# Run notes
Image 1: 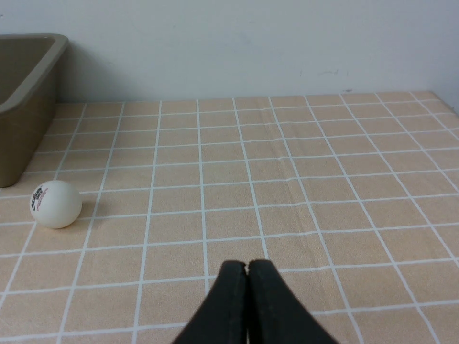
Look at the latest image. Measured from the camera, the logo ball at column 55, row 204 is thirty-five centimetres away.
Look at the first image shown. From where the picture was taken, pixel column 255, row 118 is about fifty-three centimetres away.
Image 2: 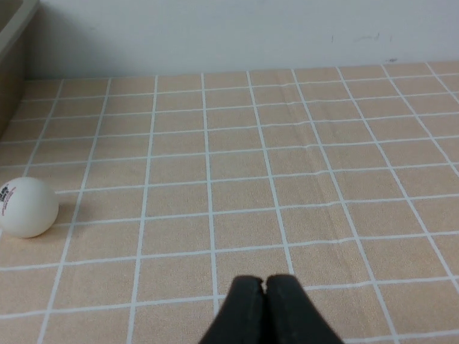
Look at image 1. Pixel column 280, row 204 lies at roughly thirty-nine centimetres from the camera.
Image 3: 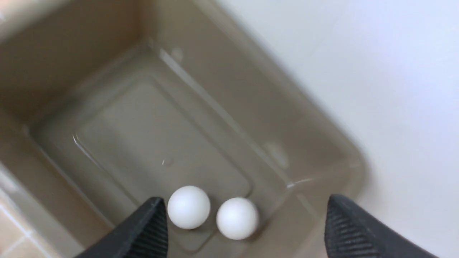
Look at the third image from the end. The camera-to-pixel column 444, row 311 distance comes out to twenty-nine centimetres.
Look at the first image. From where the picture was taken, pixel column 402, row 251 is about thirty-four centimetres away.
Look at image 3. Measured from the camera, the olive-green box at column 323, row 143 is thirty-two centimetres away.
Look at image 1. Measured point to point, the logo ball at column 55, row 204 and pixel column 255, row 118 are twenty-seven centimetres apart.
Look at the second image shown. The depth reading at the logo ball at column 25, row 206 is thirty-five centimetres.
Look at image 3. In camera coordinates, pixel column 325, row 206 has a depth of twenty-eight centimetres.
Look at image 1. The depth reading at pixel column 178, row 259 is thirty-four centimetres.
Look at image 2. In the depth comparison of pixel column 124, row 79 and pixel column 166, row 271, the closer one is pixel column 166, row 271.
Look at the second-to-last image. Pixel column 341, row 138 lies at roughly forty-six centimetres from the camera.
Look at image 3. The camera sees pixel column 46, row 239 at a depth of twenty-two centimetres.
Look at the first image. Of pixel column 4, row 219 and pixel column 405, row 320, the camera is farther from pixel column 4, row 219.
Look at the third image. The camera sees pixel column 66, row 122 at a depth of thirty-four centimetres.
